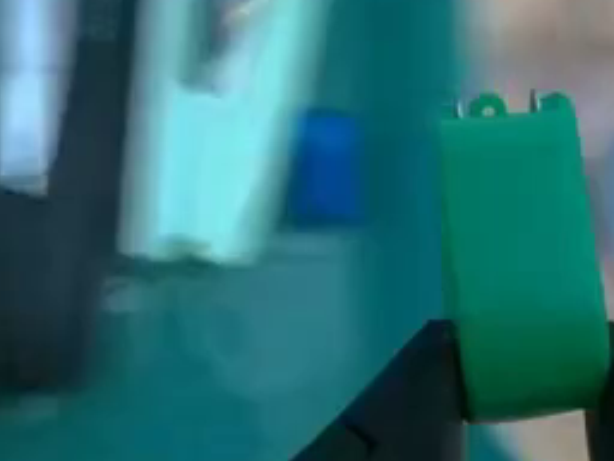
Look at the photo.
From the viewpoint of this photo, the black stapler at (92, 133) is 23.5 centimeters away.
The spot at pixel (581, 186) has a depth from the camera of 8.6 centimeters.
From the viewpoint of this photo, the mint stapler at (214, 85) is 25.2 centimeters away.
Between the black stapler at (92, 133) and the spot at pixel (27, 260), the distance is 4.0 centimeters.
Of the two, the spot at pixel (1, 99) and the spot at pixel (593, 394), the farther is the spot at pixel (1, 99).
The spot at pixel (241, 195) appears at a camera distance of 24.5 centimeters.
The spot at pixel (356, 267) sits 28.2 centimeters from the camera.
